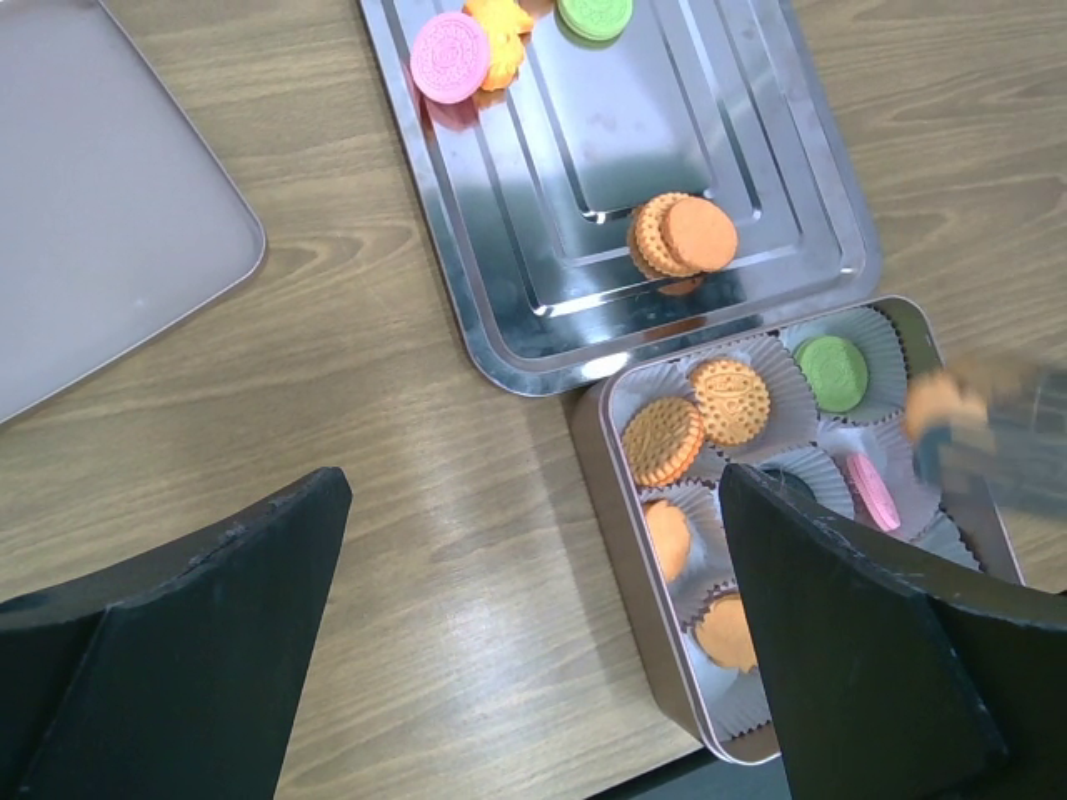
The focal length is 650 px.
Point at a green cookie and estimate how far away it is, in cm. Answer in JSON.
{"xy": [831, 370], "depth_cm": 37.3}
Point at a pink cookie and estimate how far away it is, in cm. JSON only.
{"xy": [867, 492], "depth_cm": 34.5}
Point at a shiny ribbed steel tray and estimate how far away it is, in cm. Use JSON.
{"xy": [667, 117], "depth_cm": 38.7}
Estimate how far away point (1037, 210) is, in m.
0.441
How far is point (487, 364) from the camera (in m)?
0.332
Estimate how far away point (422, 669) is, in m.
0.315
